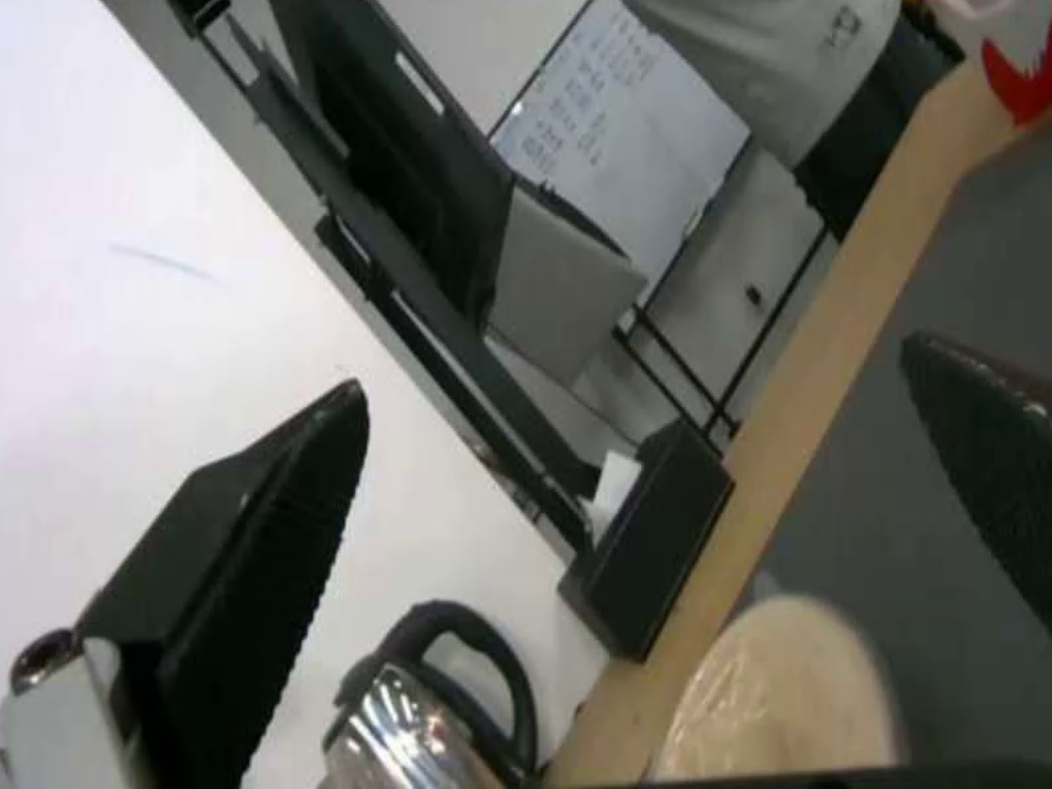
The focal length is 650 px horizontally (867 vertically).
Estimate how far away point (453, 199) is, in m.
0.90
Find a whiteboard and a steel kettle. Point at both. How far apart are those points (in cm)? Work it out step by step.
Whiteboard: at (615, 123), depth ≈ 302.2 cm
Steel kettle: at (407, 727), depth ≈ 62.0 cm
Offset in the image plane ≈ 103.9 cm
Depth offset = 302.2 − 62.0 = 240.2 cm
Straight-line distance = √(offset in the image plane² + depth offset²) = √(103.9² + 240.2²) = 261.7 cm
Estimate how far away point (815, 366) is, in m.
0.80
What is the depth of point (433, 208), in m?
0.95
